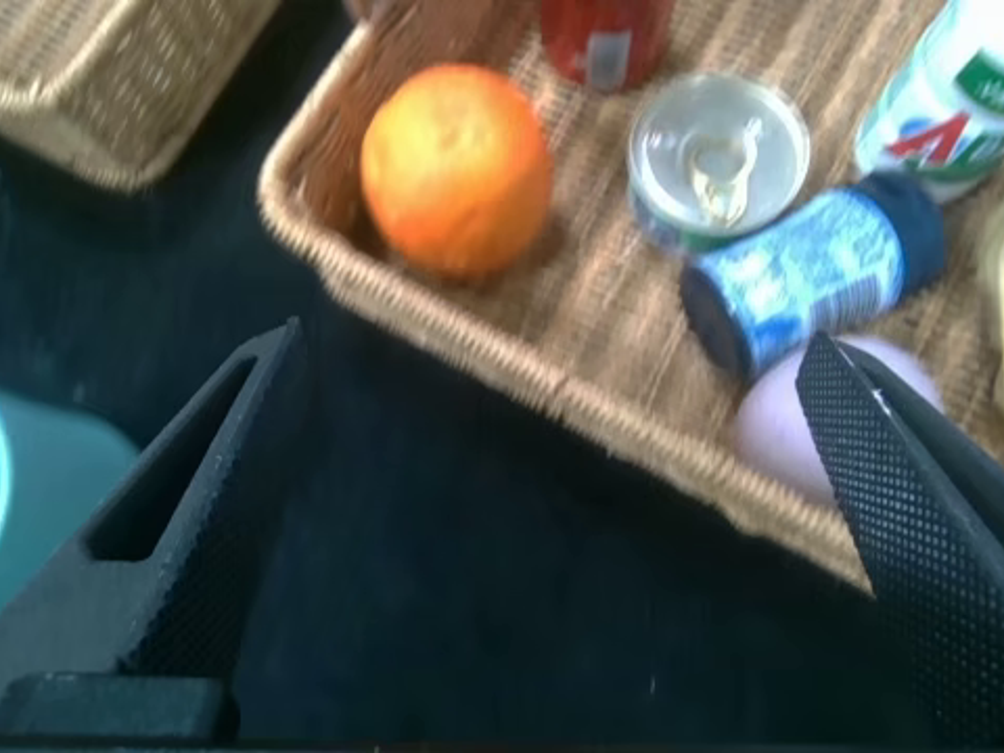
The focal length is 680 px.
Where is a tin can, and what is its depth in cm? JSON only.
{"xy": [603, 34], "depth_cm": 26.2}
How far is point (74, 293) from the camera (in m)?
0.314
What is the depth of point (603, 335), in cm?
28.4
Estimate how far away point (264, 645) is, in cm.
27.1
